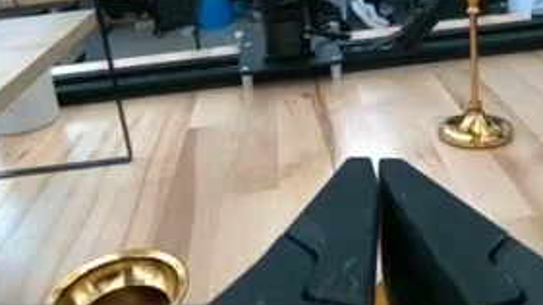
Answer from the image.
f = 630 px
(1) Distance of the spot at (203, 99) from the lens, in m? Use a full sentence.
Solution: The spot at (203, 99) has a depth from the camera of 0.735 metres.
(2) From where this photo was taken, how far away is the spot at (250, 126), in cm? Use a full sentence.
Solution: The camera sees the spot at (250, 126) at a depth of 64.4 centimetres.
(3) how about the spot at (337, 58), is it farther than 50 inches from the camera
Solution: no
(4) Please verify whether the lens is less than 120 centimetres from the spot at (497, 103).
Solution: yes
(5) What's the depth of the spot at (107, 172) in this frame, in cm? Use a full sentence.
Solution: In this image, the depth of the spot at (107, 172) is roughly 59.4 centimetres.
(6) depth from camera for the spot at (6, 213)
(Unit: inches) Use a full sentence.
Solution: The z-distance from the camera to the spot at (6, 213) is 21.5 inches.
